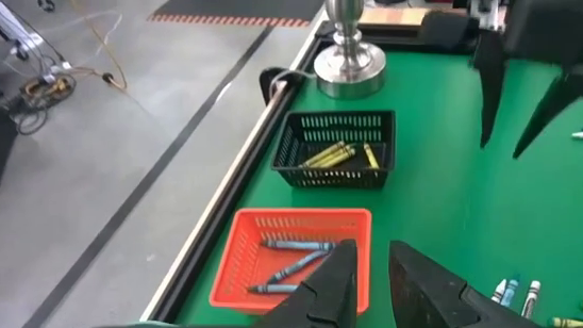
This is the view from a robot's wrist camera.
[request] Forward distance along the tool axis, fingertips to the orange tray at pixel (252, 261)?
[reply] Around 25.6 cm.
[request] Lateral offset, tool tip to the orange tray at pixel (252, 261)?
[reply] Left by 11.6 cm.
